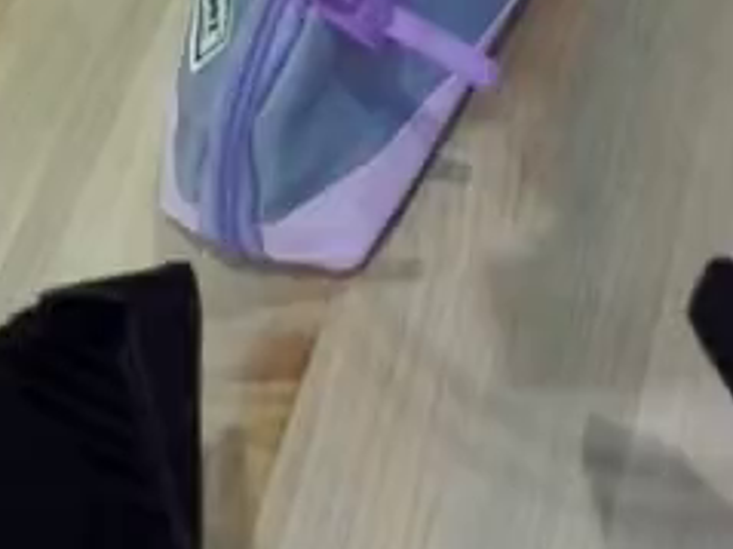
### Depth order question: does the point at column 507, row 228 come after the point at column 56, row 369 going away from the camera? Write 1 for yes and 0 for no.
1

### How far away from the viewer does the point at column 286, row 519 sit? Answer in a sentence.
The point at column 286, row 519 appears at a camera distance of 320 millimeters.

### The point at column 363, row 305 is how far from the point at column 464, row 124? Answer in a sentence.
The straight-line distance between the point at column 464, row 124 and the point at column 363, row 305 is 71 millimeters.

